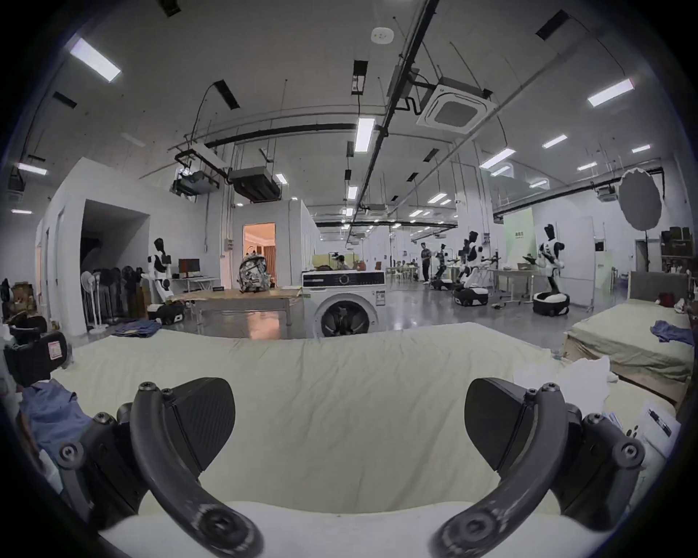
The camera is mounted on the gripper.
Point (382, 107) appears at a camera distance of 11 ft.
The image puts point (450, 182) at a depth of 22 ft.
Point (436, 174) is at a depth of 23 ft.
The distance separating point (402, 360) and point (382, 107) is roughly 16 ft.
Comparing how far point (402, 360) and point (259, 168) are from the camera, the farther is point (259, 168).
